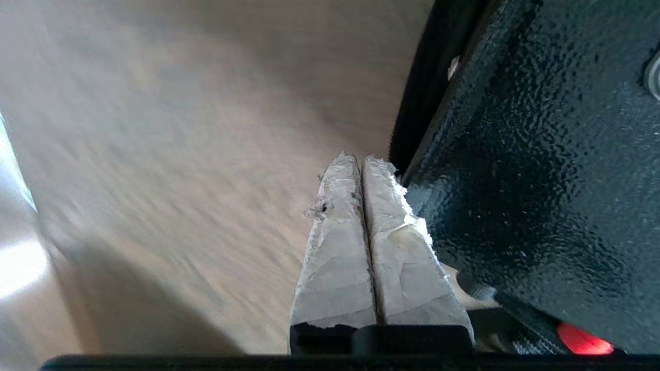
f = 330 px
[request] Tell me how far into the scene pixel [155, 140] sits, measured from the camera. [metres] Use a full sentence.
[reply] Pixel [155, 140] lies at roughly 0.325 m from the camera.
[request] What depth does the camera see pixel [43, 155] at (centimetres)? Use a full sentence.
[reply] Pixel [43, 155] appears at a camera distance of 38.5 cm.
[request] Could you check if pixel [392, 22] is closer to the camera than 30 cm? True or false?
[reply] true
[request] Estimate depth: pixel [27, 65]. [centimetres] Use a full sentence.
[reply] Pixel [27, 65] lies at roughly 33.3 cm from the camera.
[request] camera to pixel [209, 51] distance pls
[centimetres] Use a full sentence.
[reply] The estimated depth of pixel [209, 51] from the camera is 26.8 cm.
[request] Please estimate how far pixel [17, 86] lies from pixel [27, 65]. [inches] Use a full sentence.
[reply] The 3D distance between pixel [17, 86] and pixel [27, 65] comes to 1.3 in.
